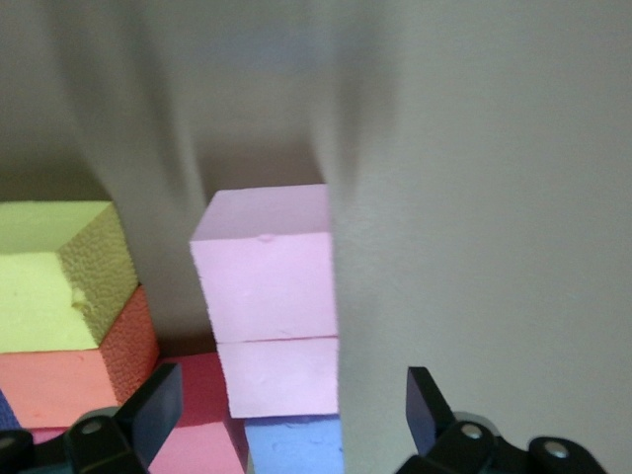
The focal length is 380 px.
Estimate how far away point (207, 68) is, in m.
0.184
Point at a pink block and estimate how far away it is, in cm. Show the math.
Pixel: (275, 377)
Edge pixels: (226, 380), (337, 375)
Span in the image = √((337 − 226)² + (380 − 375)²) = 111 px
Physical span ≈ 5.7 cm
Distance from the camera = focal length × physical span ÷ span in the image = 380 × 5.7 ÷ 111 = 19.5 cm
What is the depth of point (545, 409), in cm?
30.9
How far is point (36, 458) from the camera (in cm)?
9.8
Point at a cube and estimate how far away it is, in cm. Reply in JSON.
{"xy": [69, 280], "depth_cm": 17.4}
